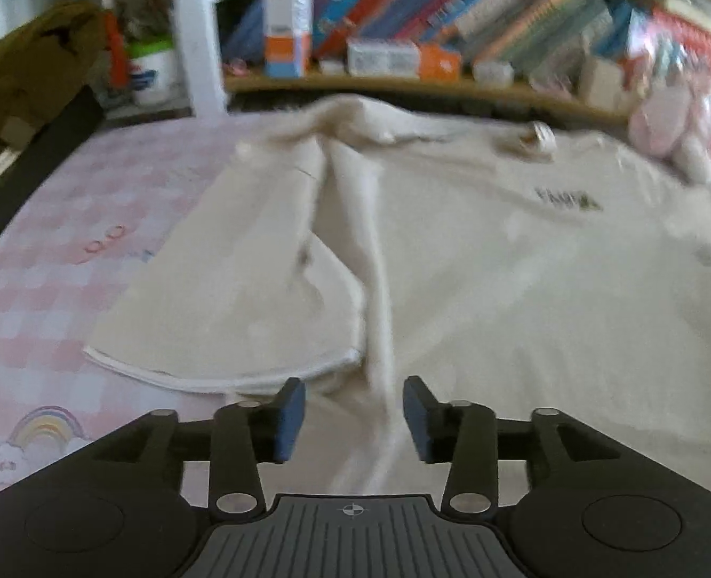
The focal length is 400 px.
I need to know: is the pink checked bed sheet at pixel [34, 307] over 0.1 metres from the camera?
yep
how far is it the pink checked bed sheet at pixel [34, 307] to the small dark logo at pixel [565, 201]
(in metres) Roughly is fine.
Best guess: 0.48 metres.
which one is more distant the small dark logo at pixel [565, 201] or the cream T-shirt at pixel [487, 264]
I'd go with the small dark logo.
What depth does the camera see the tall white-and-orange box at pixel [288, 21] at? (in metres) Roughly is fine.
It's 0.39 metres away.
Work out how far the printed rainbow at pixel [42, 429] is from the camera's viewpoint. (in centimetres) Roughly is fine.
Around 17 centimetres.
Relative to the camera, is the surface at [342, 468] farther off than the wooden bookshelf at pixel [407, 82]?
nope
